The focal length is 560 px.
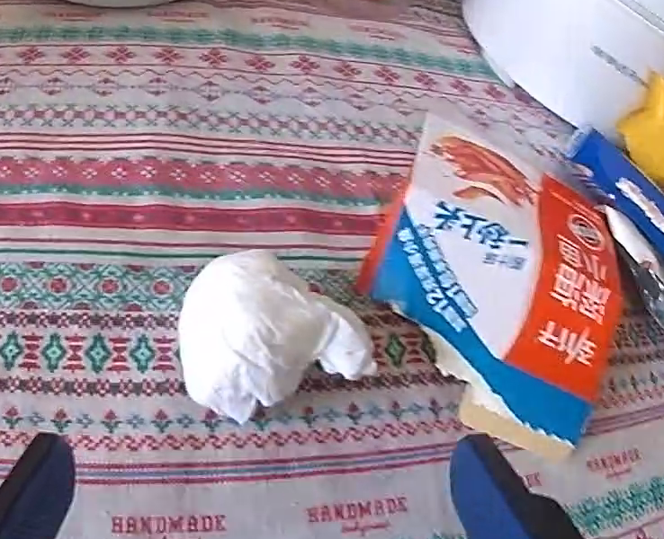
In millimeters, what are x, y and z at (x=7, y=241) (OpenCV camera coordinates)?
(-139, -14, 209)

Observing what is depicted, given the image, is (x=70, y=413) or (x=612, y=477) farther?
(x=612, y=477)

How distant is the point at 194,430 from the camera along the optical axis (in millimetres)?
192

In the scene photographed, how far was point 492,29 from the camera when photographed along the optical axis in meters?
0.368

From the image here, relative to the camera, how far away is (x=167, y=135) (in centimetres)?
26.6

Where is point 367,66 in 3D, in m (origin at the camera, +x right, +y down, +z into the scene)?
(0.026, -0.135, 0.350)

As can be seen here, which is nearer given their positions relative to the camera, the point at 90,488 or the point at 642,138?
the point at 90,488

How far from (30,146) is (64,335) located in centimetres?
10.8

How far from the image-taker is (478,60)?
0.392 metres

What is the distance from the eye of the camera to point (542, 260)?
245 mm

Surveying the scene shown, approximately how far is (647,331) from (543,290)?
11.2cm

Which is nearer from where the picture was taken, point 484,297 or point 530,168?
point 484,297

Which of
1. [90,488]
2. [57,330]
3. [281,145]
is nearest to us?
[90,488]

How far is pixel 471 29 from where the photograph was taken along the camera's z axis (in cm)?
39.0

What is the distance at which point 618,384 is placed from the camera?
26.7 cm

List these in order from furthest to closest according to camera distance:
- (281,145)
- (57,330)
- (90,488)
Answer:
1. (281,145)
2. (57,330)
3. (90,488)

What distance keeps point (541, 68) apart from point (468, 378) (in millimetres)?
238

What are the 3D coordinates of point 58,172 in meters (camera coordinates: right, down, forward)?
(-0.128, -0.048, 0.237)

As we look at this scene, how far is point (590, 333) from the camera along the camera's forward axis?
9.53 inches

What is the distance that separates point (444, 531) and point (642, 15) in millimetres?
312

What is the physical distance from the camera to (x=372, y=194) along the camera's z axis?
0.287m

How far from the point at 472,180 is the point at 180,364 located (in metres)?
0.159

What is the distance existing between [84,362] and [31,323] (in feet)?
0.092
